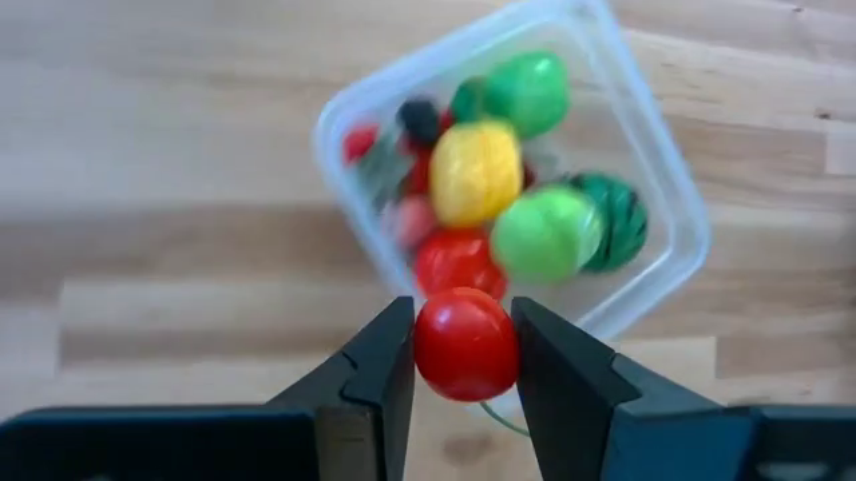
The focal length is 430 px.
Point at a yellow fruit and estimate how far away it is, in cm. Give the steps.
Position in the image: (476, 166)
Edges: (469, 124), (481, 222)
Size in the image = sqrt((481 - 469)^2 + (222 - 124)^2) = 99 px
Real size: about 5.1 cm
Distance from the camera = focal length * real size / size in the image = 430 * 5.1 / 99 = 22.2 cm
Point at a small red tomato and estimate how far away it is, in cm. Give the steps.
Position in the image: (456, 265)
Edges: (415, 263), (494, 263)
Size in the image = 494 - 415 = 79 px
Real size: about 4.3 cm
Distance from the camera = focal length * real size / size in the image = 430 * 4.3 / 79 = 23.4 cm
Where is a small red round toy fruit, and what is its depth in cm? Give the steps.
Position in the image: (464, 336)
Edges: (462, 287), (470, 400)
Size in the image = sqrt((470 - 462)^2 + (400 - 287)^2) = 113 px
Real size: about 2.5 cm
Distance from the camera = focal length * real size / size in the image = 430 * 2.5 / 113 = 9.5 cm
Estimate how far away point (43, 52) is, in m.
0.230
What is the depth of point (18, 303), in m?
0.230
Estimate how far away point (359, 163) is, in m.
0.215
